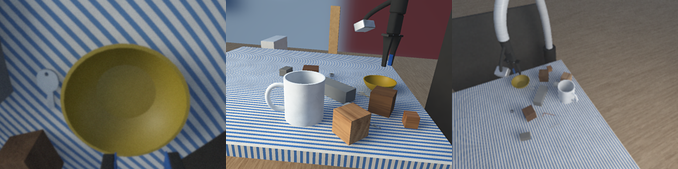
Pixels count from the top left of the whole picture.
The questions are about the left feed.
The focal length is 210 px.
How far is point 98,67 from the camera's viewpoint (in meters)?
0.168

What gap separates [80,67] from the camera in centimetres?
15.2

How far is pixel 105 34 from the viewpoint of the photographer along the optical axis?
16.6 cm

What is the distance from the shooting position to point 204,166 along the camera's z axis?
48.8cm

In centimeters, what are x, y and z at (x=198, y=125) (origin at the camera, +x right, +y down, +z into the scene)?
(8.6, 4.2, 19.3)

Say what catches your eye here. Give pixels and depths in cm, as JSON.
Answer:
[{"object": "key", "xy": [48, 84], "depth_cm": 18.7}, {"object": "block", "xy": [28, 164], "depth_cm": 17.1}, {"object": "bowl", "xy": [125, 99], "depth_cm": 18.4}]

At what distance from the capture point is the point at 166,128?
0.173 metres

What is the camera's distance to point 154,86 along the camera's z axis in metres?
0.176

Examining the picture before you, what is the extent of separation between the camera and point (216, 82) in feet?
0.567

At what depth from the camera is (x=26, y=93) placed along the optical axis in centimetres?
19.7
